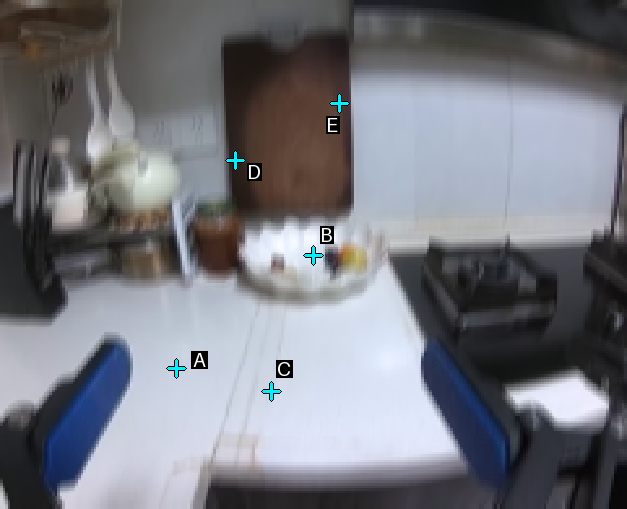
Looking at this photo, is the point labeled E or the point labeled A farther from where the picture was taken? point labeled E
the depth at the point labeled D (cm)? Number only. 72.8
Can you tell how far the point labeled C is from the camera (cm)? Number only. 40.3
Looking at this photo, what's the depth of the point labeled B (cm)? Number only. 76.0
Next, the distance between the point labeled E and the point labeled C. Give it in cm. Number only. 56.1
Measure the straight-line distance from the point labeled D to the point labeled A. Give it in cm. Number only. 46.1
